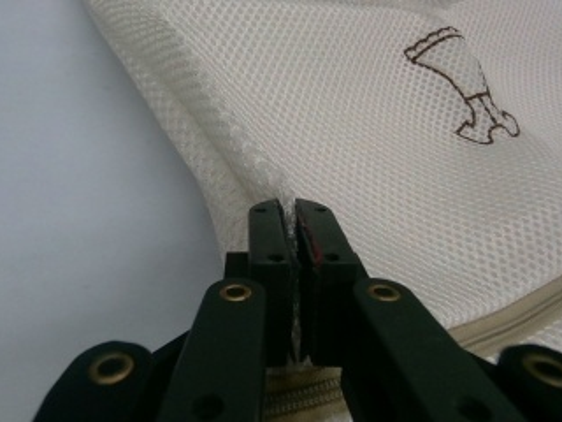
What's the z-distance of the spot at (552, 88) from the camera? 26.5 cm.
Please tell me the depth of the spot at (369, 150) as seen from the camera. 19.1 cm.
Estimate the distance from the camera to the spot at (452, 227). 18.0 cm.
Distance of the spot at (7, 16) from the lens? 18.3 cm.
